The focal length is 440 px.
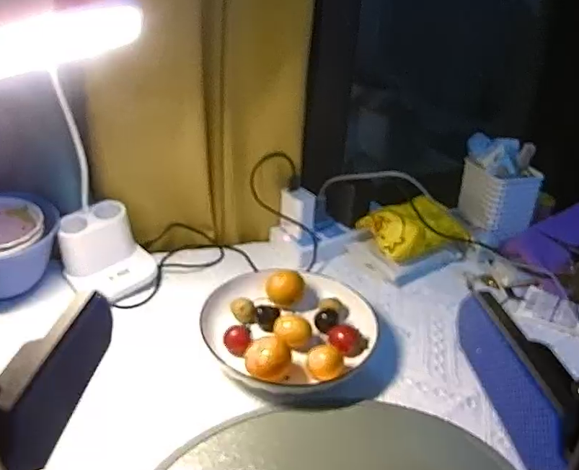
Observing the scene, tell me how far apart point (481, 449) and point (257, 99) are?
1.455 ft

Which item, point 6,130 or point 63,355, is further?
point 6,130

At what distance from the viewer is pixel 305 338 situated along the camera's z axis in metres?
0.43

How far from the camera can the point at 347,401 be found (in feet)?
1.25

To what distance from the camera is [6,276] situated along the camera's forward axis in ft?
1.32

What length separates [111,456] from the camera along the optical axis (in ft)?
0.99

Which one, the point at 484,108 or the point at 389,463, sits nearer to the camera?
the point at 389,463

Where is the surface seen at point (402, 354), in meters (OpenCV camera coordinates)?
(0.117, 0.127, 0.441)

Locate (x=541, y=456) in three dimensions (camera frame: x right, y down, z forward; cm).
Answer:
(4.9, 4.6, 6.9)

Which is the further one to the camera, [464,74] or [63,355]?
[464,74]

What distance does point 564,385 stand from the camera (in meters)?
0.07

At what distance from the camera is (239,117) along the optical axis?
51.6 centimetres

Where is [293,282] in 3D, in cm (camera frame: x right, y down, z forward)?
(0.5, 5.2, 47.5)

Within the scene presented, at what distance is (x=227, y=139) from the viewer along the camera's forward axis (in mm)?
525

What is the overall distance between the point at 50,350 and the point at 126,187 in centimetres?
46.5

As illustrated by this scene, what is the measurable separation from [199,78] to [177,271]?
241 mm

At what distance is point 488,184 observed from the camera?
0.59m

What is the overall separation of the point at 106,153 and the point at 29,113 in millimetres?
106

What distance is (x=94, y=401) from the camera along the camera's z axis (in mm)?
347

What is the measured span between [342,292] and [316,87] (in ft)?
0.96

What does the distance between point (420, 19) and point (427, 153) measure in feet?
0.82

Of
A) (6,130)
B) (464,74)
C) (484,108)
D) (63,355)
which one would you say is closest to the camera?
(63,355)

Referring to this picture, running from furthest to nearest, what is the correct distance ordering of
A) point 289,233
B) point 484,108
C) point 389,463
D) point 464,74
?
point 484,108, point 464,74, point 289,233, point 389,463
